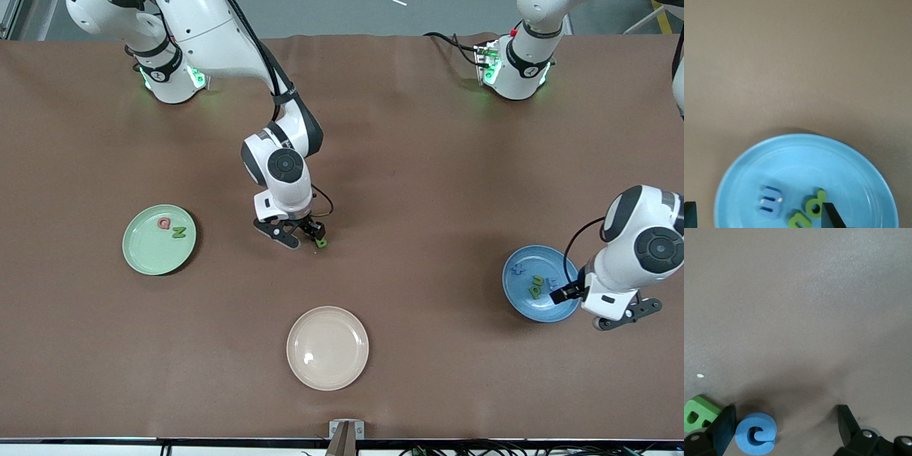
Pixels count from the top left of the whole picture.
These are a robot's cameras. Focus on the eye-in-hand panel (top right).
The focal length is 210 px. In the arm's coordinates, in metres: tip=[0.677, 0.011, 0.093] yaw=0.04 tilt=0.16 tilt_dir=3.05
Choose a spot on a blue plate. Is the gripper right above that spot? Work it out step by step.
Blue plate: at (862, 177)
Where the gripper would land: (775, 181)
Gap right in the image ≈ 0.095 m
Gap up in the image ≈ 0.009 m
Image right, in the arm's axes = (cos(yaw), sin(yaw)) = (cos(0.04), sin(0.04)) = (0.999, 0.040)
Image up, in the arm's axes = (-sin(yaw), cos(yaw)) = (-0.040, 0.999)
Move = gap right × image right + gap up × image up = 0.095 × (0.999, 0.040) + 0.009 × (-0.040, 0.999) = (0.095, 0.013) m
New position = tip + move = (0.677, 0.011) + (0.095, 0.013) = (0.772, 0.024) m
Length of the move = √(0.095² + 0.013²) = 0.096 m
Lined up (within 0.02 m)? 0.096 ≥ 0.02, so no
